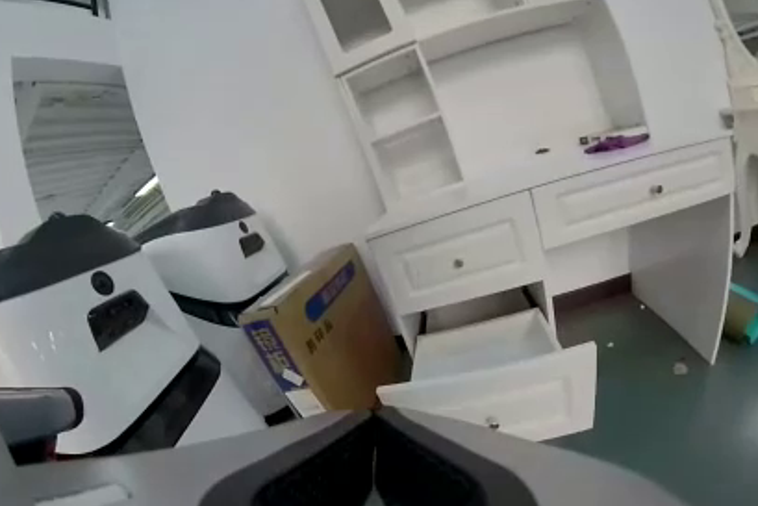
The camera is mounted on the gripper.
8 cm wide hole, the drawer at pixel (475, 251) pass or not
No.
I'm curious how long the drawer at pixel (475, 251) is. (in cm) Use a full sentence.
From one end to the other, the drawer at pixel (475, 251) is roughly 37.7 cm.
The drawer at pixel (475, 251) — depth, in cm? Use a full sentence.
The drawer at pixel (475, 251) has a depth from the camera of 61.7 cm.
